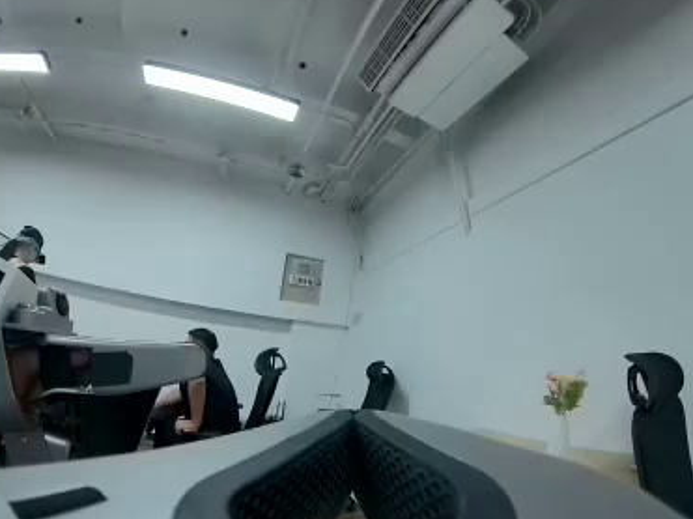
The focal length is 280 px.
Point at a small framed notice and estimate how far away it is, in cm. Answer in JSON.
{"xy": [305, 279], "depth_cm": 317.8}
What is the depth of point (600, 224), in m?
1.051
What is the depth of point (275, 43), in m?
1.818
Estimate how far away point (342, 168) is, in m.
2.839
